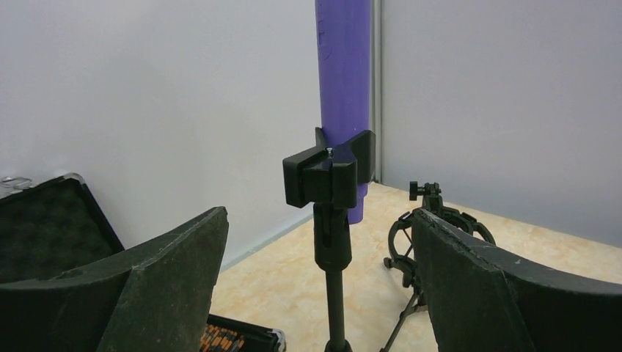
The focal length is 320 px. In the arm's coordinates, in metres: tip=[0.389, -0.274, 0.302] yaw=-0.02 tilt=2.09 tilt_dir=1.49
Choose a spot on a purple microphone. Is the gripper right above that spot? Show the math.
Purple microphone: pixel (342, 67)
Going straight down, the gripper lands: below the image
Error right in the image ≈ 0.023 m
Error up in the image ≈ 0.071 m
Image right, in the arm's axes = (cos(yaw), sin(yaw)) = (cos(-0.02), sin(-0.02)) = (1.000, -0.020)
Image up, in the arm's axes = (-sin(yaw), cos(yaw)) = (0.020, 1.000)
Move = error right × image right + error up × image up = 0.023 × (1.000, -0.020) + 0.071 × (0.020, 1.000) = (0.024, 0.071) m
Goal = tip + move = (0.389, -0.274) + (0.024, 0.071) = (0.413, -0.203) m
Length of the move = √(0.024² + 0.071²) = 0.075 m
Lined up (within 0.02 m)? 0.075 ≥ 0.02, so no
